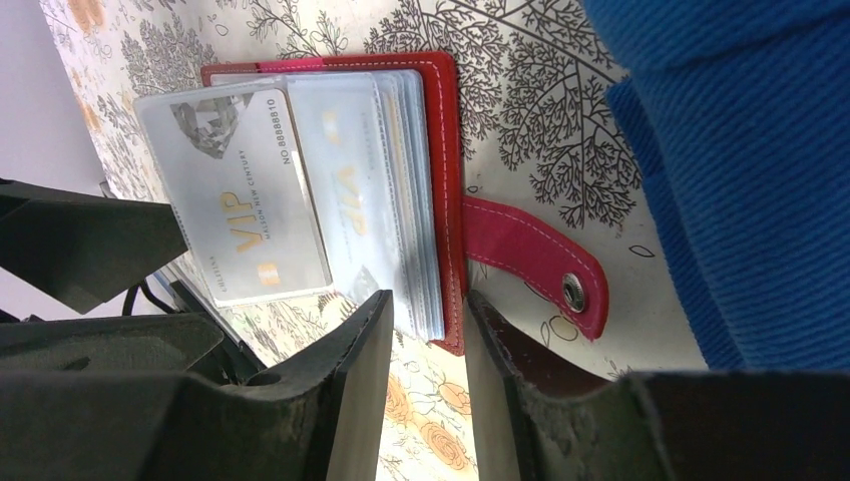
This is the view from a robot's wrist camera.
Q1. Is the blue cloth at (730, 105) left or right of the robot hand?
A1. right

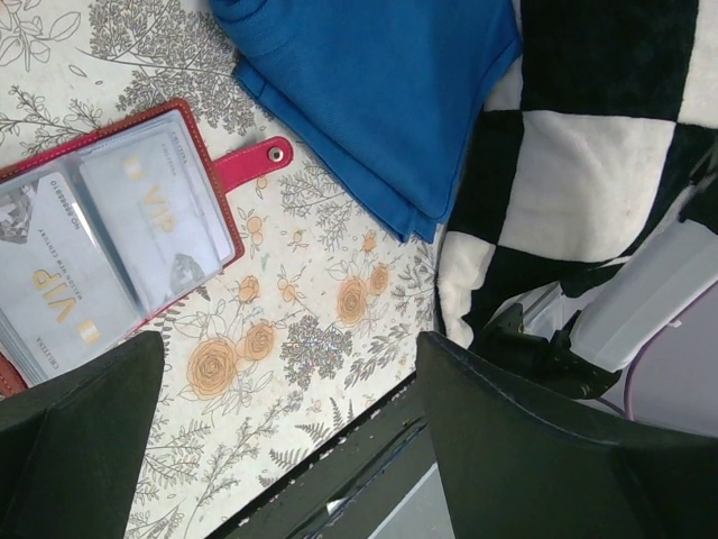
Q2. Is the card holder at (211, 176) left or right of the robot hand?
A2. left

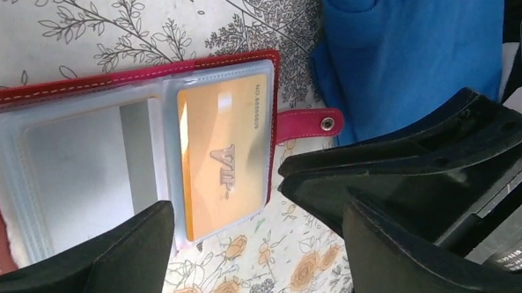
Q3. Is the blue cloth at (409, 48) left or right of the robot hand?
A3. right

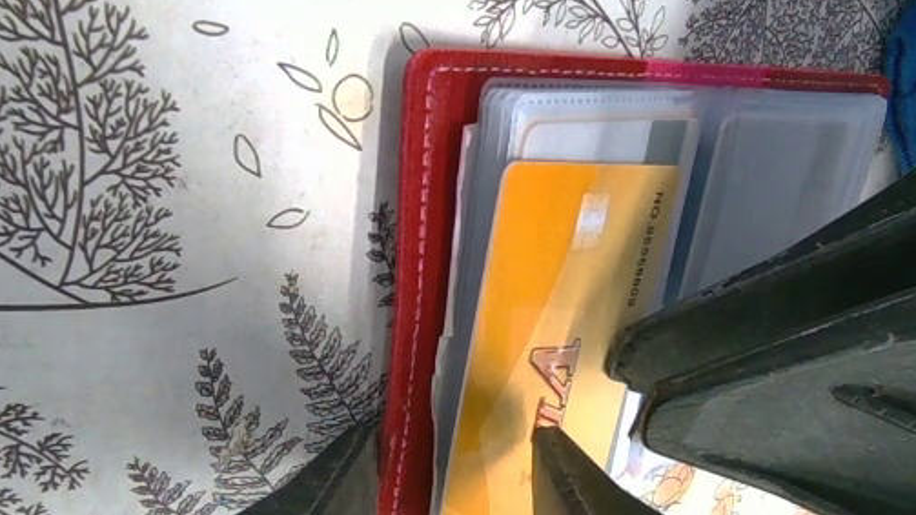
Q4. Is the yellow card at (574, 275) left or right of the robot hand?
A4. right

